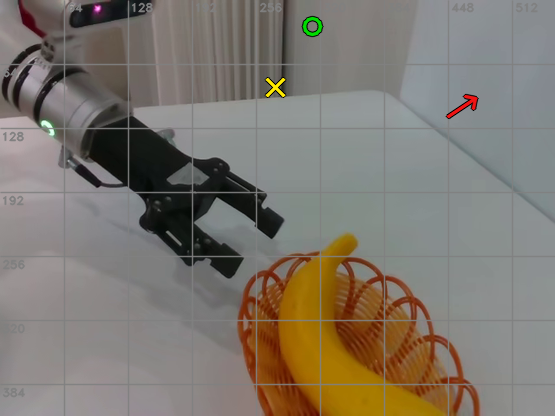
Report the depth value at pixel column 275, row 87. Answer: Close to 178.2 centimeters.
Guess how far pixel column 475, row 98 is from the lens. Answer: Pixel column 475, row 98 sits about 64.7 centimeters away.
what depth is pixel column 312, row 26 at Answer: Looks like 148.1 centimeters.
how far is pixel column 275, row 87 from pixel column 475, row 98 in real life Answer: The distance is about 119.7 centimeters.
